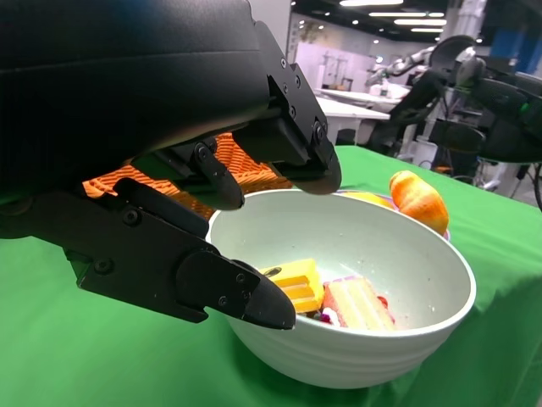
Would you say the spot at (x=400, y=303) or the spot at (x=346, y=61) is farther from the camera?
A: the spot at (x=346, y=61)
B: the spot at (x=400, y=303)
A: the spot at (x=346, y=61)
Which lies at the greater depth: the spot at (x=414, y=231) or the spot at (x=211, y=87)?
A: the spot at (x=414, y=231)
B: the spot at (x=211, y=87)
A: the spot at (x=414, y=231)
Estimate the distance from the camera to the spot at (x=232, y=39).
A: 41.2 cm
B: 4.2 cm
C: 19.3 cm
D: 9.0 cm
D: 9.0 cm
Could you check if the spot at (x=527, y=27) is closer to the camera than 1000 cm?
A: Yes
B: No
A: Yes
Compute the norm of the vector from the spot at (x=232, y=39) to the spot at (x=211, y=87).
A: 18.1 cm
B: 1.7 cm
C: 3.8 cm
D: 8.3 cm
B: 1.7 cm
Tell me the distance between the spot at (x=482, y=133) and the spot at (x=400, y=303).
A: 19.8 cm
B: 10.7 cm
A: 19.8 cm
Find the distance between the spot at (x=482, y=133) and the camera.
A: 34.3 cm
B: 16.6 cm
A: 34.3 cm
